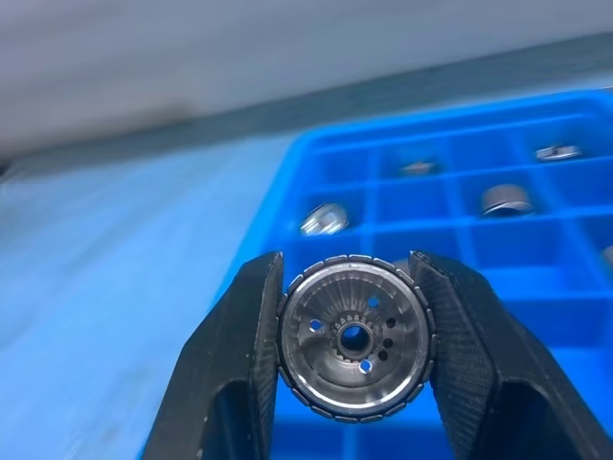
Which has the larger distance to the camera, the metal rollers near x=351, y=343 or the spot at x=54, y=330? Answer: The spot at x=54, y=330.
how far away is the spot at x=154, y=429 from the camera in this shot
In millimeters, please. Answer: Its depth is about 61 millimeters.
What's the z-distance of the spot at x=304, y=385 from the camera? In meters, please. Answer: Maybe 0.092 meters.
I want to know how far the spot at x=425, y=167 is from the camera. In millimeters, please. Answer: That's 290 millimeters.
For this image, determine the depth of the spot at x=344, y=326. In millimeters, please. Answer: Somewhere near 96 millimeters.
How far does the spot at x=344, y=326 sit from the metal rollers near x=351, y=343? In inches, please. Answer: The distance is about 0.2 inches.
